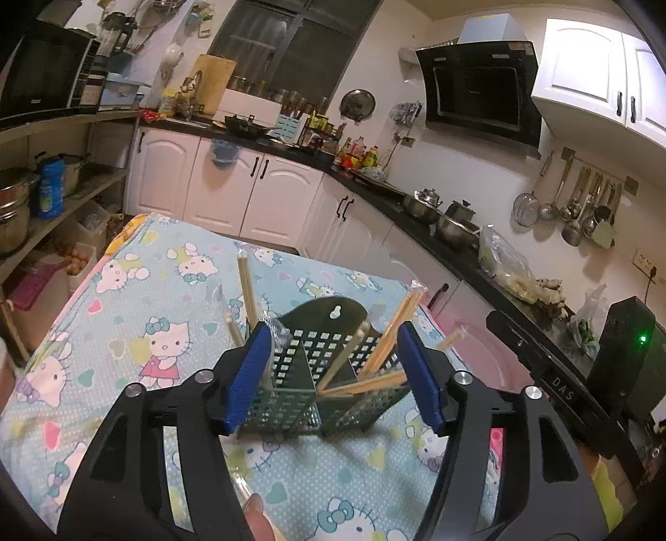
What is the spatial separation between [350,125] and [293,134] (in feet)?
1.644

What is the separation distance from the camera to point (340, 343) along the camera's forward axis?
0.287 meters

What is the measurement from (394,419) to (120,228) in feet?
4.876

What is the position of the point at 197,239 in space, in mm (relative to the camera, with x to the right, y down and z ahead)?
(-308, -59, 529)

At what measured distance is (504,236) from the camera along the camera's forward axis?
1041 millimetres

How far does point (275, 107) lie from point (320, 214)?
3.371 feet

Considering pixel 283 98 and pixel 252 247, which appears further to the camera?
pixel 283 98

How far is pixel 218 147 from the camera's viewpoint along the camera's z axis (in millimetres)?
1198

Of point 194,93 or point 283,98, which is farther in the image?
point 283,98

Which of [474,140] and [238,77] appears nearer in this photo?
[474,140]

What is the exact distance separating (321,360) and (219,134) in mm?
1434

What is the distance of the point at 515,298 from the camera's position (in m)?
0.555

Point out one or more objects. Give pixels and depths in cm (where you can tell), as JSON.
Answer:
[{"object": "wrapped pale wooden chopsticks", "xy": [391, 333]}, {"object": "cartoon-cat tablecloth", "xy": [146, 299], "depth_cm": 32.1}, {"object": "dark perforated metal utensil caddy", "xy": [308, 366], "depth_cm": 23.5}]

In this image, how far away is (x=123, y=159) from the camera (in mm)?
1041

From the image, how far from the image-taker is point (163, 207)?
1.339 meters

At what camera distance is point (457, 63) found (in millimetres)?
974

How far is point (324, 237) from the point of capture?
147.5cm

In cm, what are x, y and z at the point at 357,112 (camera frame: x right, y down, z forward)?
(21.5, -130.1, 190.8)
